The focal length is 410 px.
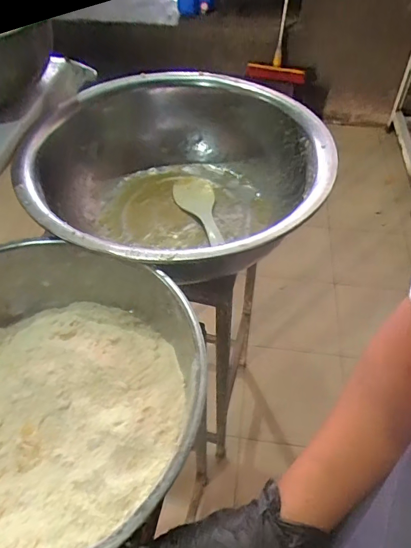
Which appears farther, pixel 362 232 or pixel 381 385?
pixel 362 232

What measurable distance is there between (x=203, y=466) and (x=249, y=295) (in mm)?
418

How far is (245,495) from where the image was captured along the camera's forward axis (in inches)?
41.42

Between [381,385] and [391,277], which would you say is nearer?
[381,385]

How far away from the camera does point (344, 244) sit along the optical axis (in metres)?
1.54

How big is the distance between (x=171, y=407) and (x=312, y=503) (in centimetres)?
14.0

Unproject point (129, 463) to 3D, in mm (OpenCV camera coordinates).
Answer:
(-61, 154, 331)

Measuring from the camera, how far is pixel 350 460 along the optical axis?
0.896ft

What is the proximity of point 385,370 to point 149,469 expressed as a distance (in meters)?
0.20

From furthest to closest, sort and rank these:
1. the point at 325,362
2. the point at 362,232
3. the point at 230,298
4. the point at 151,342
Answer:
the point at 362,232 > the point at 325,362 > the point at 230,298 > the point at 151,342

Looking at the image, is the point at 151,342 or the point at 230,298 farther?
the point at 230,298

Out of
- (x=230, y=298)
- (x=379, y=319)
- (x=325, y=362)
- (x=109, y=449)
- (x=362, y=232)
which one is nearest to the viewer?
(x=109, y=449)

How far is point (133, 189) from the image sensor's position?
65.9 cm

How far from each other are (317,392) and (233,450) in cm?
33.2

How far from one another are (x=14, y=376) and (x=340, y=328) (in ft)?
3.98

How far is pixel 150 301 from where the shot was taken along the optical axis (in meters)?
0.43

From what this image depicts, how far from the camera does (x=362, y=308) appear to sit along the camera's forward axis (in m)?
1.46

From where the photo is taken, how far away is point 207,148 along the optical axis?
690 mm

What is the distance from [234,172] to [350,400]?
47.0 centimetres

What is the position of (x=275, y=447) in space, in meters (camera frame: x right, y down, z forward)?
(0.194, 0.478, 1.129)

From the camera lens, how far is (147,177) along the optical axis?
2.214 feet

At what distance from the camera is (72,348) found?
1.277ft

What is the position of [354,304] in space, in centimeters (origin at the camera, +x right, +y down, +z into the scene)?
(53.2, 11.0, 146.2)
